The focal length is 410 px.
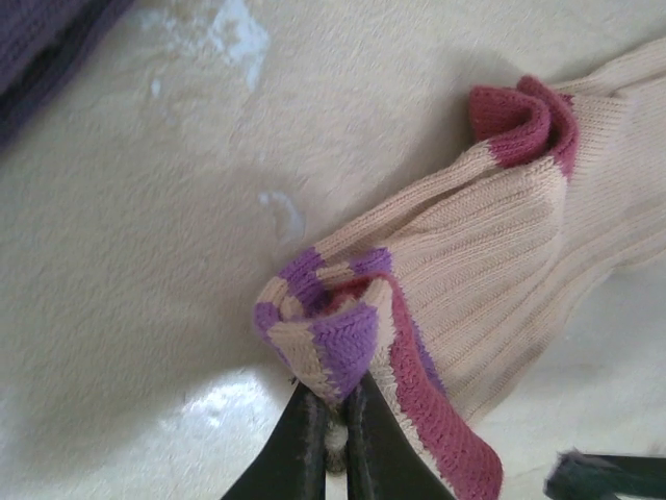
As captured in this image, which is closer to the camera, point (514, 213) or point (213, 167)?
point (213, 167)

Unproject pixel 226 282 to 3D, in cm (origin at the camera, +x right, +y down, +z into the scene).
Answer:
(-2.5, 0.9, 9.9)

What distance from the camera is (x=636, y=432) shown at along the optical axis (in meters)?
0.216

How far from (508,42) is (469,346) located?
9.8cm

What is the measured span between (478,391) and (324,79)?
0.363ft

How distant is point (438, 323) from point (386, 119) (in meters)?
0.062

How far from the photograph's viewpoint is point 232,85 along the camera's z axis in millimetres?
92

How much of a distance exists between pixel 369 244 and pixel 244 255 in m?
0.033

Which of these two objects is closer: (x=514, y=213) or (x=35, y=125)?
(x=35, y=125)

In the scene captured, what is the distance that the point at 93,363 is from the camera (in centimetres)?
8.9

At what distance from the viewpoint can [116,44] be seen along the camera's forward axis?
81mm

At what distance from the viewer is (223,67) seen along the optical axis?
9.1cm

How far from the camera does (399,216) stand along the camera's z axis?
0.110 m

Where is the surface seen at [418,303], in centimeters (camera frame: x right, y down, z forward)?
(2.6, 1.6, 11.6)

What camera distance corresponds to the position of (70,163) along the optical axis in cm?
8.1

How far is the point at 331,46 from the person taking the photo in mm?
102

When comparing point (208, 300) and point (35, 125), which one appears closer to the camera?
point (35, 125)

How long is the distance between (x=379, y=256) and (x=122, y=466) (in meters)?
0.080

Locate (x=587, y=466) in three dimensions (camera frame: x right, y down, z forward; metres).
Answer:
(0.072, 0.061, 0.112)

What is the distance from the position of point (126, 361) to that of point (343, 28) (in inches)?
3.79

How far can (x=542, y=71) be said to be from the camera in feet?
0.450
